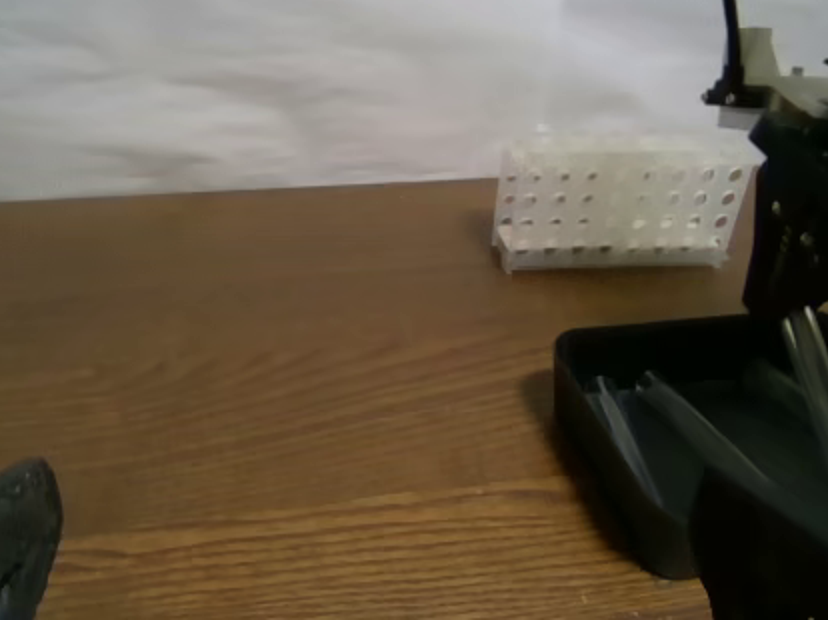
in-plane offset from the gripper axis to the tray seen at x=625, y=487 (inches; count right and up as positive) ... 4.2, -5.5
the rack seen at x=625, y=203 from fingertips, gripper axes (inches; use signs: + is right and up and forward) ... 7.0, -4.0, 15.2
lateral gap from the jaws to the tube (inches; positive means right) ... 8.6
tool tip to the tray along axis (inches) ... 5.6
